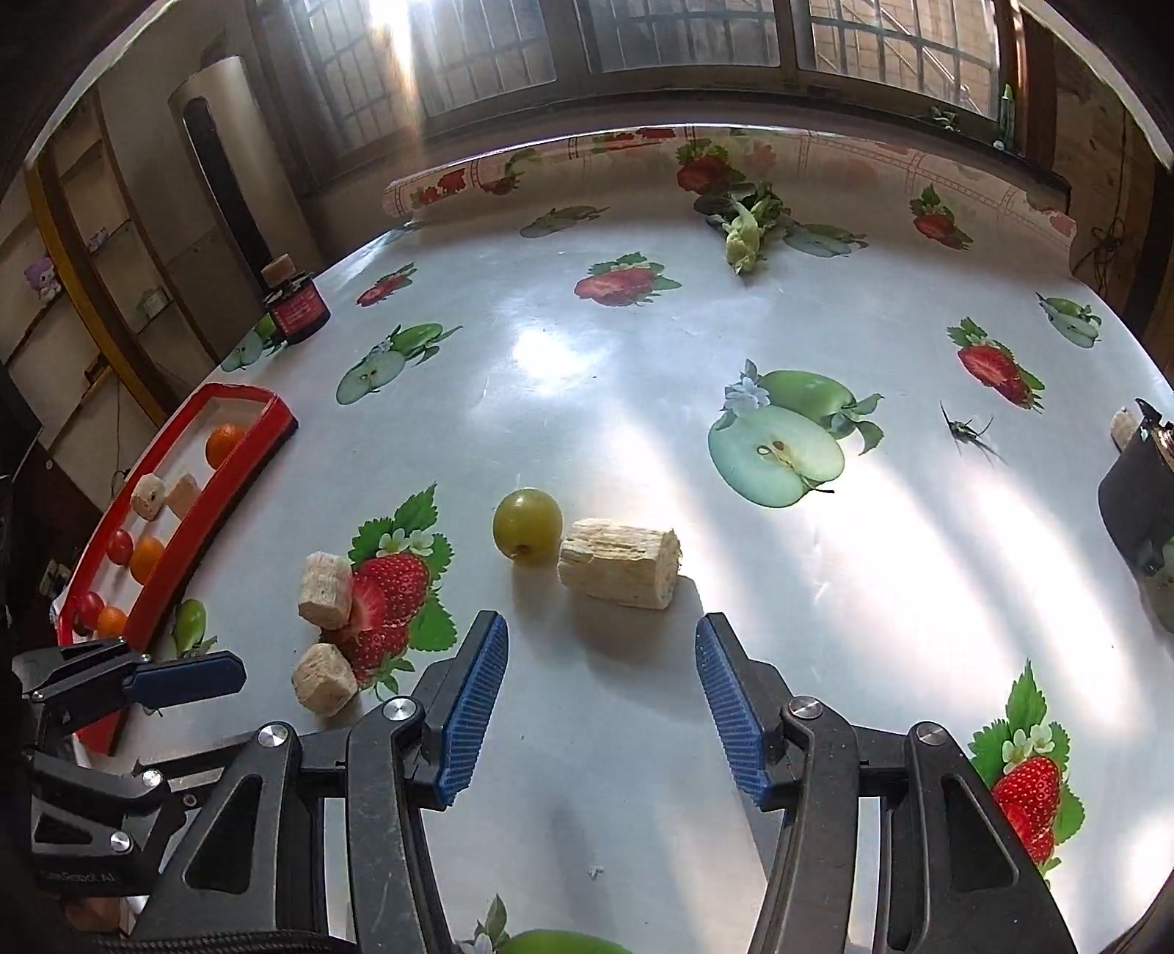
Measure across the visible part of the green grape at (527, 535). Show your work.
True span ≈ 2.7 cm
Opposite edges: (527, 488), (527, 562)
Apparent span = 562 − 488 = 74 px
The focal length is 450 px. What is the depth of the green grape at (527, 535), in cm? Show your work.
Distance = focal length × true span ÷ apparent span = 450 × 2.7 ÷ 74 = 16.4 cm
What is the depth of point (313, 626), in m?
0.169
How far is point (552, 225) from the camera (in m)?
0.406
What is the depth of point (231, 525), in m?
0.222
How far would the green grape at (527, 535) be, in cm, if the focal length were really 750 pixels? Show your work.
Distance = focal length × true span ÷ apparent span = 750 × 2.7 ÷ 74 = 27.4 cm
